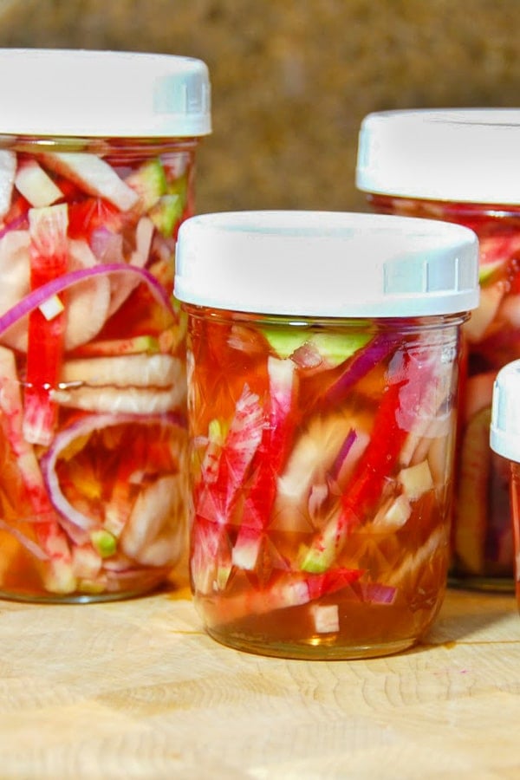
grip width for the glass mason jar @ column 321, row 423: 6.5 centimeters
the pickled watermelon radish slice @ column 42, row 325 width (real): 1.0 centimeters
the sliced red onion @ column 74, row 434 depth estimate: 59.3 centimeters
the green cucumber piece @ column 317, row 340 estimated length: 2.4 centimeters
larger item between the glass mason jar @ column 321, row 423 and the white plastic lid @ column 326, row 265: the glass mason jar
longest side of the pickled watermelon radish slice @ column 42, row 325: 6.2 centimeters
